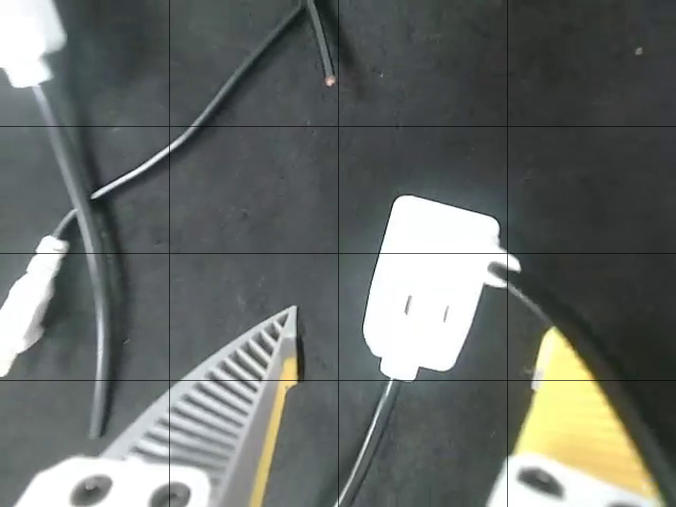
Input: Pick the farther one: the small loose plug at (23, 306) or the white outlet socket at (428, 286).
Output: the small loose plug
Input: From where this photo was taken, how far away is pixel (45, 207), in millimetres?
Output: approx. 175 millimeters
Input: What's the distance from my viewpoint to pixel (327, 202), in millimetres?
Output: approx. 164 millimeters
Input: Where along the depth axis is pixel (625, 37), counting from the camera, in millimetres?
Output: approx. 151 millimeters
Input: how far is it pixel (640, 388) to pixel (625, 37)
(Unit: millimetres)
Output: approx. 113 millimeters
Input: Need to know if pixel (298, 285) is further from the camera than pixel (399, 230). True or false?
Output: true
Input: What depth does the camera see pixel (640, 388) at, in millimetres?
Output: approx. 158 millimeters
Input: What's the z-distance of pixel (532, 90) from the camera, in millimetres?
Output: approx. 155 millimeters
